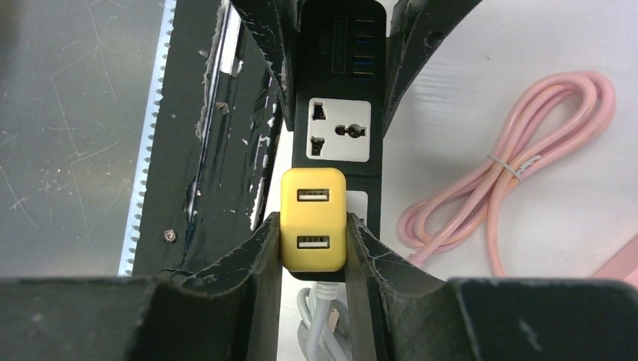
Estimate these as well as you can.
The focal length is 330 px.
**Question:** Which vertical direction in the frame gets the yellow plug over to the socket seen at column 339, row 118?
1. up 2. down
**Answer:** 1

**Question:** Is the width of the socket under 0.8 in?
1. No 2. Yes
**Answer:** 1

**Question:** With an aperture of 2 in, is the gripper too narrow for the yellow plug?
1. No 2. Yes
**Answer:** 1

